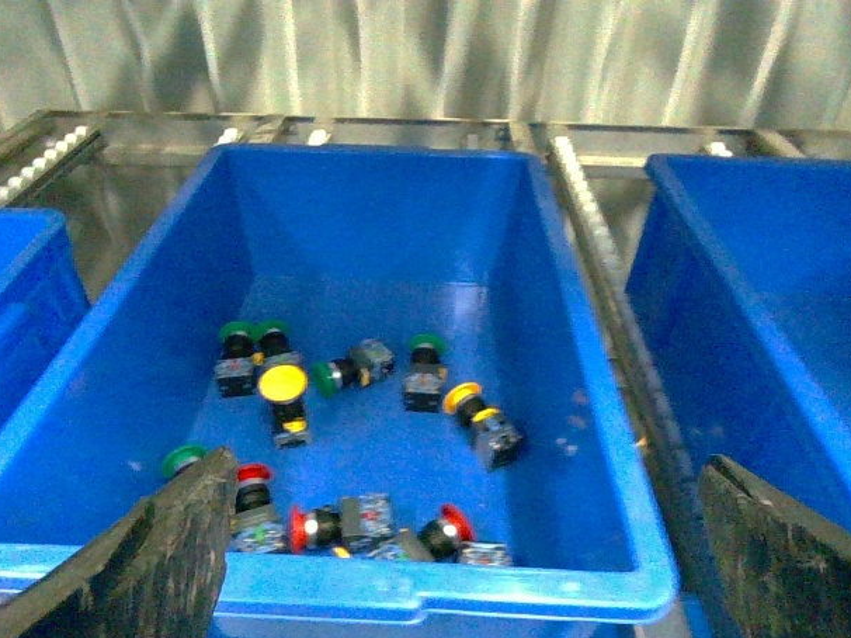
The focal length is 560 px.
How far ahead of the fingertips, in the direction they point, is the bin near (424, 597)? Use cm. Answer: Around 7 centimeters forward.
Before grasping the bin near (424, 597), what lateral and vertical alignment move is needed? Use cm. Answer: 0 centimeters left and 14 centimeters down, roughly.
